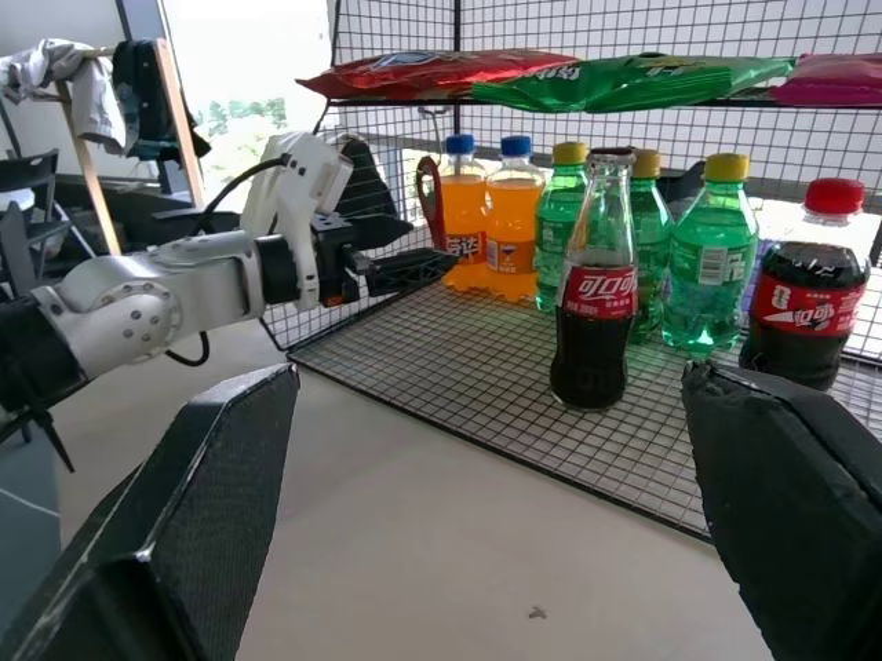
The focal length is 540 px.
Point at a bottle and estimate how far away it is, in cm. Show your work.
Position in the image: (598, 281)
Edge pixels: (587, 408), (609, 149)
Size in pixels = √((609 - 587)² + (408 - 149)²) = 260 px
Real size ≈ 17.0 cm
Distance = focal length · real size / size in pixels = 540 · 17.0 / 260 = 35.3 cm
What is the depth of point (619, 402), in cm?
38.6
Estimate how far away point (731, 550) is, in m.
0.081
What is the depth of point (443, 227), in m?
0.438
